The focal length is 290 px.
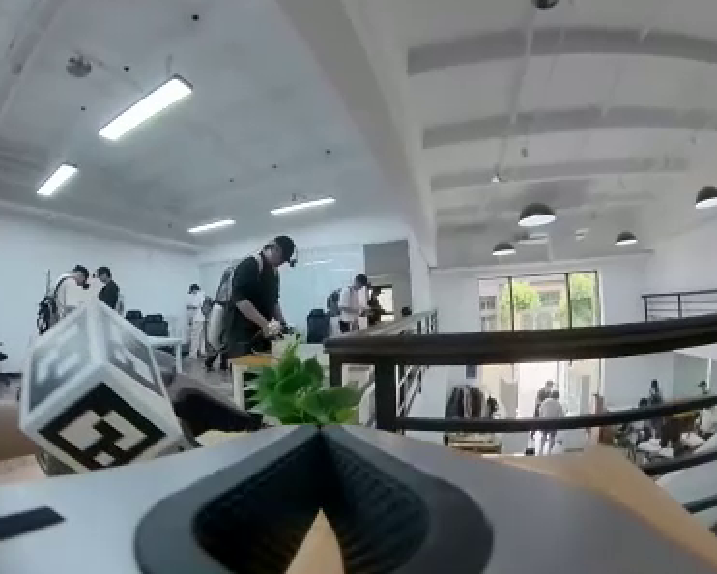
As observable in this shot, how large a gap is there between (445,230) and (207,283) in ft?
20.492

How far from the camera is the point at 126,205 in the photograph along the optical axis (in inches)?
198.71

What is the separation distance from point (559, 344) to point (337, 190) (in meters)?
6.064

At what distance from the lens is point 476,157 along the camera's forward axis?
474.3 centimetres

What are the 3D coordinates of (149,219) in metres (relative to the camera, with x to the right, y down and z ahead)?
(-4.689, -1.552, 5.530)

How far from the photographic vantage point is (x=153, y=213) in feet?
18.432

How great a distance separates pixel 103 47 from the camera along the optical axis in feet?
5.646

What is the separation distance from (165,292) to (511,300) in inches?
344.33

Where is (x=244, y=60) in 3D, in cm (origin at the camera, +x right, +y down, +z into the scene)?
(-115.6, -244.7, 251.3)

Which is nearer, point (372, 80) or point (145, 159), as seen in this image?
point (372, 80)

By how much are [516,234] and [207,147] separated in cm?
695.7

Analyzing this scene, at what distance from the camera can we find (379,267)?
20.046 feet

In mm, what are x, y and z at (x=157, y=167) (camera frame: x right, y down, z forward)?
(-3569, -2189, 4297)

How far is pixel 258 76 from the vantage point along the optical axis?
279.7 cm

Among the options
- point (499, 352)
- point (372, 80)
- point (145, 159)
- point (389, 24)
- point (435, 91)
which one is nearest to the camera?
point (499, 352)

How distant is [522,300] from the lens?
7.357 m

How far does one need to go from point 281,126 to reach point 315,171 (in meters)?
1.518

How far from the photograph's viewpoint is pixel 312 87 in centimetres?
313.7

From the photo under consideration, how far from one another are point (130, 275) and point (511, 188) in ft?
27.614

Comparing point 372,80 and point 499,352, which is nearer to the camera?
point 499,352

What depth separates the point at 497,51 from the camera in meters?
2.612

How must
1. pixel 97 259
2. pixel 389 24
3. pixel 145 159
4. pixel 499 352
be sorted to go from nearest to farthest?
pixel 499 352
pixel 389 24
pixel 145 159
pixel 97 259
